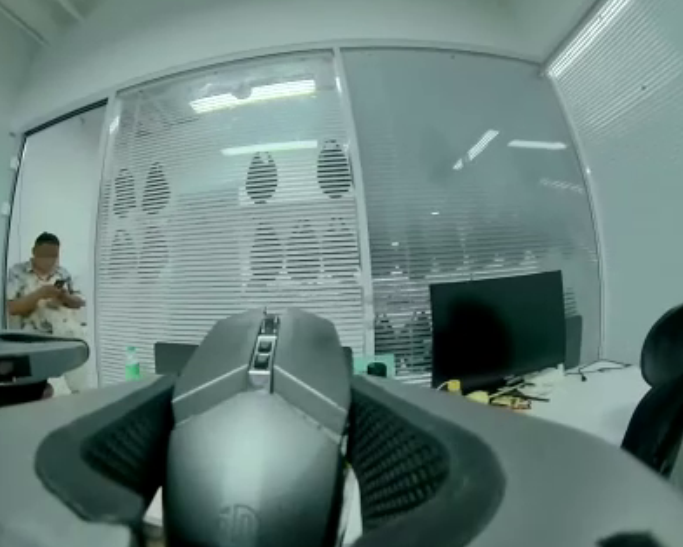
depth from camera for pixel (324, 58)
Roughly 1037 millimetres.
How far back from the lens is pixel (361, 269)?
Roughly 1015 millimetres.
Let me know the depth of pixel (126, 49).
Roughly 860 millimetres.
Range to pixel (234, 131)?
Roughly 995 millimetres.
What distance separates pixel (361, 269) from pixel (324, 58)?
Roughly 1015 millimetres.
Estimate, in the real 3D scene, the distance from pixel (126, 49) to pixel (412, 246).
Roughly 1903 millimetres.
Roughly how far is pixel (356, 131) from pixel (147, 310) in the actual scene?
Roughly 1195 millimetres.
